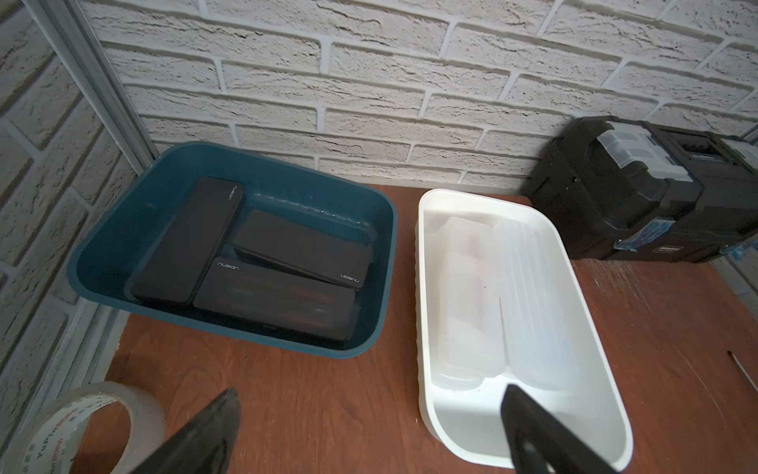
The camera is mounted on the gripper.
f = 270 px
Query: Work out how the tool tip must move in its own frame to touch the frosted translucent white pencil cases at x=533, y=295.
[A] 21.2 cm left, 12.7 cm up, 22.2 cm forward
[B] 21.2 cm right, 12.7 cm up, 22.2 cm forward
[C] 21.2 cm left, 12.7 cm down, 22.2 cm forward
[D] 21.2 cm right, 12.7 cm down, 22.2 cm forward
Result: [D]
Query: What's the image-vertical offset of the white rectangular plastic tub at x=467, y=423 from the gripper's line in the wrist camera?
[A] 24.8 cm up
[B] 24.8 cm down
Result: [B]
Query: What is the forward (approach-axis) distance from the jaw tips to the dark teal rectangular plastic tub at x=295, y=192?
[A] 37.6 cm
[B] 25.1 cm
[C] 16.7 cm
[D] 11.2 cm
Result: [A]
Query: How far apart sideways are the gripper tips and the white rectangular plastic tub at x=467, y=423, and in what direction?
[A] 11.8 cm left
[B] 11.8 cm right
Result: [B]
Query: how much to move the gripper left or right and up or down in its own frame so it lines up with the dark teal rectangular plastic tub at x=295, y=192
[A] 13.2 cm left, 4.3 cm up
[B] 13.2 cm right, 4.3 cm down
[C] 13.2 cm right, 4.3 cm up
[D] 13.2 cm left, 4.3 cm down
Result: [D]
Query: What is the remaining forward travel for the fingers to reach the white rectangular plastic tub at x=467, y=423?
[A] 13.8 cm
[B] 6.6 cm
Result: [A]
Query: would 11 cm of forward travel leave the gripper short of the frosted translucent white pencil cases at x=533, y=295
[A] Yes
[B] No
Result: [A]
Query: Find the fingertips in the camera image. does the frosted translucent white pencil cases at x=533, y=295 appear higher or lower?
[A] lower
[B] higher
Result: [B]
